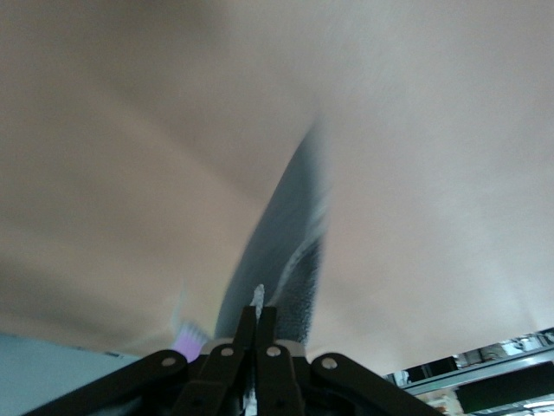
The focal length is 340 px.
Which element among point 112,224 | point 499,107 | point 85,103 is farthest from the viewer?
point 112,224

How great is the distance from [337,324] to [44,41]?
0.852 metres

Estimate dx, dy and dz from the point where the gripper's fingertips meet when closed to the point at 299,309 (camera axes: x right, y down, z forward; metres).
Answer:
(0.022, -0.005, 0.032)

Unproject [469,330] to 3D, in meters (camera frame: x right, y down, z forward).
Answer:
(0.633, 0.396, 1.108)

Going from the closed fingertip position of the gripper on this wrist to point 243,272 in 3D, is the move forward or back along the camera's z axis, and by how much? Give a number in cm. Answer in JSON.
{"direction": "forward", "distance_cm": 4.9}

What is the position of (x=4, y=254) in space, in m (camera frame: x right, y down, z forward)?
(-0.431, 0.067, 0.522)

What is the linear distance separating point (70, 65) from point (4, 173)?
18.5cm

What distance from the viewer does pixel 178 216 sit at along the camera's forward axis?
0.509 m

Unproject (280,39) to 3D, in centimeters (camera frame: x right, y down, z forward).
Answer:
(0.1, -17.3, 33.5)

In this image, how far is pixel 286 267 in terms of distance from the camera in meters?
0.229

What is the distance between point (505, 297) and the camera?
928mm

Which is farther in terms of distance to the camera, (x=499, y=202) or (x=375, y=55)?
(x=499, y=202)

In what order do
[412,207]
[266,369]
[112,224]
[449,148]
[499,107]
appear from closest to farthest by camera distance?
[266,369]
[499,107]
[449,148]
[112,224]
[412,207]

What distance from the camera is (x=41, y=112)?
359mm

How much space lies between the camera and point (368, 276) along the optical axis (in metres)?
0.725

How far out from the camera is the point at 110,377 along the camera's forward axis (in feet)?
0.337

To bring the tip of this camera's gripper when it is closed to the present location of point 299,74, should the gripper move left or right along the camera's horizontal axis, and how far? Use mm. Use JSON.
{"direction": "right", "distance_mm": 31}

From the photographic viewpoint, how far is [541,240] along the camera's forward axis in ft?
2.316

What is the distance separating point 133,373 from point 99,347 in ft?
2.879

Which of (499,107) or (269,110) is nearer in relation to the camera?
(269,110)

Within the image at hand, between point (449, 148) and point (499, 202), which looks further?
point (499, 202)

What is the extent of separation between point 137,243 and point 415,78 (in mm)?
469

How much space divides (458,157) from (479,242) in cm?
27.8

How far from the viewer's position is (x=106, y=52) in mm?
323

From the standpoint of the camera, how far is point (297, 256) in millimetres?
247

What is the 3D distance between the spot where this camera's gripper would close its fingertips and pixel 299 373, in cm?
5.4

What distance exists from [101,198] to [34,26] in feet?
0.731
